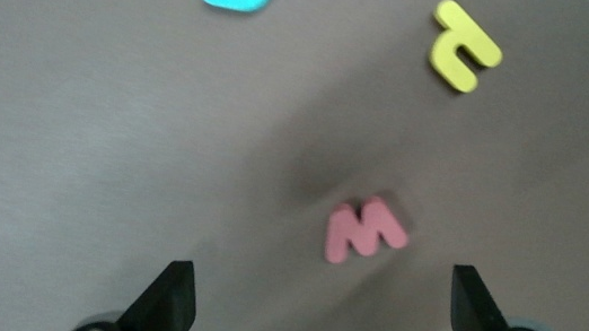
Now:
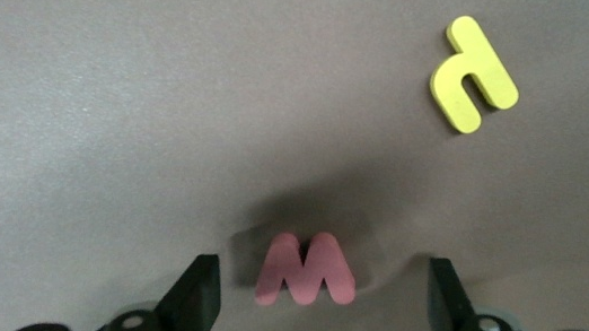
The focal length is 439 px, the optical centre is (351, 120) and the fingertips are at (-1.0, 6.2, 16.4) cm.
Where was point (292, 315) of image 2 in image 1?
[361, 266]
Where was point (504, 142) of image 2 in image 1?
[497, 91]
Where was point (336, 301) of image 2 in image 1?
[394, 246]
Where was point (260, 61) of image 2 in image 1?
[288, 71]
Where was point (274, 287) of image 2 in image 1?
[340, 247]
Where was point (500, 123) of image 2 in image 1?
[491, 77]
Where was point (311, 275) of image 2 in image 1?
[368, 231]
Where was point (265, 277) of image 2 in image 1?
[331, 241]
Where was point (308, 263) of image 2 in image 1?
[364, 222]
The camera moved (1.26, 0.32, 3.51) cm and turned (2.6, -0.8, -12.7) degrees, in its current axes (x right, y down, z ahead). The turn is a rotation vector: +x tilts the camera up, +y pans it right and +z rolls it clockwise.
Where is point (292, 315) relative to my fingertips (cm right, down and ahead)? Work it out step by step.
Same point in image 1: (361, 266)
Lens distortion: small
With the camera's turn undone = (361, 266) rotated by (-2.6, 0.8, 12.7) degrees = (332, 288)
Shift in x = 332 − 292 = 40 px
Pixels from centre = 332 − 351 = -19 px
Depth = (focal length × move right − pixels from centre × move ahead) ÷ shift = (439 × 1.26 − (-19) × 3.51) ÷ 40 = (553.14 − (-66.69)) ÷ 40 = 619.83 ÷ 40 = 15.5 cm
Right of the camera = (x − centre x) × depth ÷ focal length = (292 − 351) × 15.5 ÷ 439 = -2.1 cm
Down from the camera = (y − centre y) × depth ÷ focal length = (315 − 120) × 15.5 ÷ 439 = 6.9 cm
From the fingertips = (right, down, depth) − fingertips = (-2.1, 6.9, 15.5) − (-1.0, 6.2, 16.4) = (-1.1, 0.7, -0.9) cm
Between the fingers? yes
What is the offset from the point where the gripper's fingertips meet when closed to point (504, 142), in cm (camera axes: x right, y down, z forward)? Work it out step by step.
Same point in image 1: (497, 91)
Lens distortion: small
With the camera's turn undone = (497, 91) rotated by (-2.6, 0.8, 12.7) degrees = (504, 144)
Shift in y = 144 − 142 = 2 px, too small to triangulate
Depth by eye ≈ 15.3 cm
Right of the camera = (x − centre x) × depth ÷ focal length = (504 − 351) × 15.3 ÷ 439 = 5.3 cm
Down from the camera = (y − centre y) × depth ÷ focal length = (142 − 120) × 15.3 ÷ 439 = 0.8 cm
From the fingertips = (right, down, depth) − fingertips = (5.3, 0.8, 15.3) − (-1.0, 6.2, 16.4) = (6.3, -5.4, -1.1) cm
Between the fingers? no
